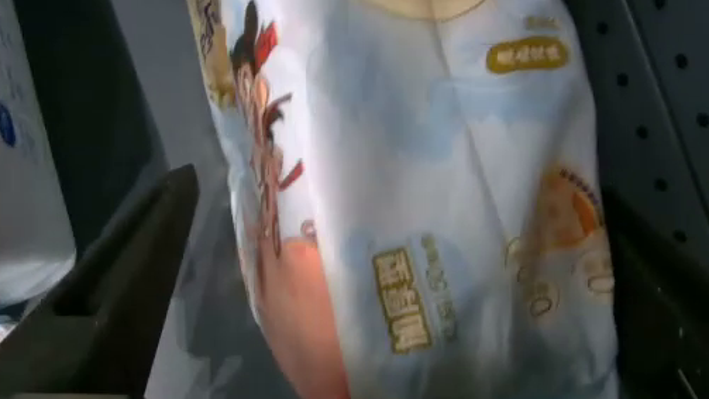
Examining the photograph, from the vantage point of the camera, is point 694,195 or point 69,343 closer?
point 69,343

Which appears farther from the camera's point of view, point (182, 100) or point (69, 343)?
point (182, 100)

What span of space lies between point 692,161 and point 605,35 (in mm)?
59

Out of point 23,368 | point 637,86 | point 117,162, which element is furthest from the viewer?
point 637,86

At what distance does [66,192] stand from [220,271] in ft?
0.18

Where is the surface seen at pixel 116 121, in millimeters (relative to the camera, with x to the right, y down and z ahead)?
(-78, -25, 148)

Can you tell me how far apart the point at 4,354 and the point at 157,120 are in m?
0.10

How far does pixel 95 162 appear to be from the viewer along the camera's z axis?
0.481ft

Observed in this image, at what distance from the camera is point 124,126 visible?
149 mm

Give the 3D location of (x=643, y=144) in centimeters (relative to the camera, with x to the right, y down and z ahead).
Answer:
(11.6, -2.2, 18.9)

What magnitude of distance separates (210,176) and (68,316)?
3.27 inches

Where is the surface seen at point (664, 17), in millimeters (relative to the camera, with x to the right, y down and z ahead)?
(112, -66, 170)

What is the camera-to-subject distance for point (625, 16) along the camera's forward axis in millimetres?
181

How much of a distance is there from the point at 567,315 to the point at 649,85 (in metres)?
0.13

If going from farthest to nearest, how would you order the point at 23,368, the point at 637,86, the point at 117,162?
the point at 637,86, the point at 117,162, the point at 23,368

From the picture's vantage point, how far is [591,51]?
0.635 feet

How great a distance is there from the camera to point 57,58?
0.14 meters

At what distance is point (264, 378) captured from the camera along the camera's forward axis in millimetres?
164

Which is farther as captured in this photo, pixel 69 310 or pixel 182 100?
pixel 182 100

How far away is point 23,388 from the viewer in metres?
0.06

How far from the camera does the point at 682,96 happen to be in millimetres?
173

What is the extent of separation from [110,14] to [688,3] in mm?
197

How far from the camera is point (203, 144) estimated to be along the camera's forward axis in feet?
0.50
